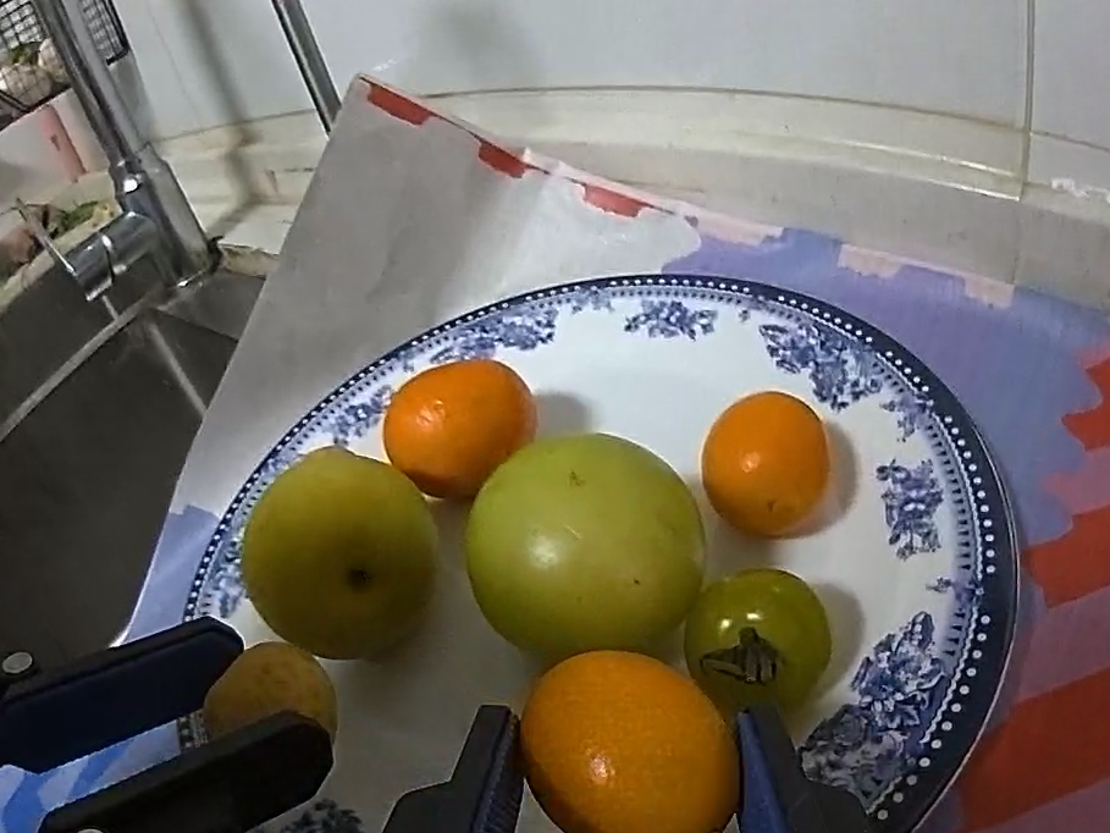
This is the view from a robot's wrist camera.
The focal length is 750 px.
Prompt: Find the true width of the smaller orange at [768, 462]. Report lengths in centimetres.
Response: 3.0 centimeters

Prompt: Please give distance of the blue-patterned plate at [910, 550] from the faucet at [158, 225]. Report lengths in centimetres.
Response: 49.4 centimeters

